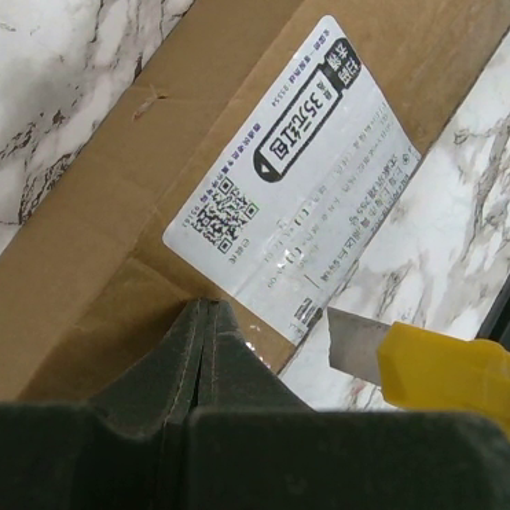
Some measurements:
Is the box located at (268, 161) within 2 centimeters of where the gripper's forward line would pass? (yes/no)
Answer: No
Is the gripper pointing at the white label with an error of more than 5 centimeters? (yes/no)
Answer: No
